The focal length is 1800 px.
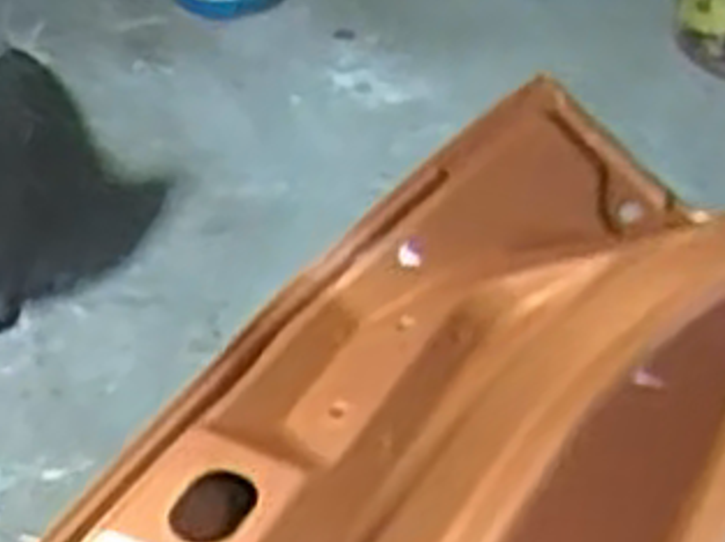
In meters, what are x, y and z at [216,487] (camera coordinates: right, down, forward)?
(-0.057, 0.085, 0.710)

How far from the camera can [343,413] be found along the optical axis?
74.1cm

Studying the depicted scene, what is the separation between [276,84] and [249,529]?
2.491 ft

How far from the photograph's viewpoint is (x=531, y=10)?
144.6cm

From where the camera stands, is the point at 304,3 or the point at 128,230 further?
the point at 304,3

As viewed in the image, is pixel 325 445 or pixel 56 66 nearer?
pixel 325 445

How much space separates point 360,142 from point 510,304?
56.0 centimetres

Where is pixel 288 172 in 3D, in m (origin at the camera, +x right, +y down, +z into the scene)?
(-0.054, -0.071, 1.311)

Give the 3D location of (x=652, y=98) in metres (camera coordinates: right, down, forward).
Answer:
(0.225, -0.134, 1.397)

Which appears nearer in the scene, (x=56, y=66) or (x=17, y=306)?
(x=17, y=306)

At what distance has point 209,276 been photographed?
123.2 cm

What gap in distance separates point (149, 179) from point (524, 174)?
55.1 centimetres

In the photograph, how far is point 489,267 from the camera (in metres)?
0.801

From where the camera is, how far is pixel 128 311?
1.214 m

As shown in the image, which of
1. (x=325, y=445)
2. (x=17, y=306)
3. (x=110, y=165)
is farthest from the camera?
(x=110, y=165)

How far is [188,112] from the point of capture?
1.373 metres

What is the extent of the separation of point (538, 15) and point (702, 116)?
16.0 cm

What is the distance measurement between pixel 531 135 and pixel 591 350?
132mm

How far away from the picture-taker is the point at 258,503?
70.4 cm

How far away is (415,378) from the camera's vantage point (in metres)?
0.761

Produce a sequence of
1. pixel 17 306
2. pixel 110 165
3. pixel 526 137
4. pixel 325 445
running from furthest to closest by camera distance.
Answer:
pixel 110 165
pixel 17 306
pixel 526 137
pixel 325 445

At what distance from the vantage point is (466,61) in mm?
1387

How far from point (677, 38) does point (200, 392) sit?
737 millimetres
